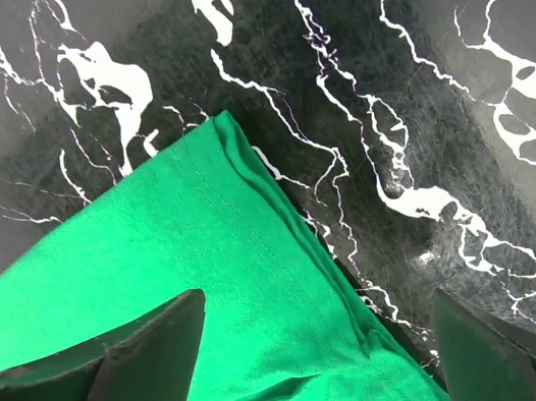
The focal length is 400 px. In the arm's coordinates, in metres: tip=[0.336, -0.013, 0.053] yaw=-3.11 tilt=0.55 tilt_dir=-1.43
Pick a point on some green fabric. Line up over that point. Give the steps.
Green fabric: pixel (307, 397)
Spot straight below the gripper: (323, 263)
Gap right in the picture ≈ -0.009 m
Gap up in the picture ≈ -0.078 m
Picture right, in the arm's axes = (cos(yaw), sin(yaw)) = (cos(-3.11), sin(-3.11)) = (-1.000, -0.032)
Picture up, in the arm's axes = (-sin(yaw), cos(yaw)) = (0.032, -1.000)
Move = gap right · picture right + gap up · picture up = -0.009 · (-1.000, -0.032) + (-0.078) · (0.032, -1.000) = (0.007, 0.078) m
New position = tip + move = (0.336, -0.013) + (0.007, 0.078) = (0.343, 0.065) m
Length of the move = √(0.007² + 0.078²) = 0.078 m
Lined up already (within 0.02 m)? 0.078 ≥ 0.02, so no
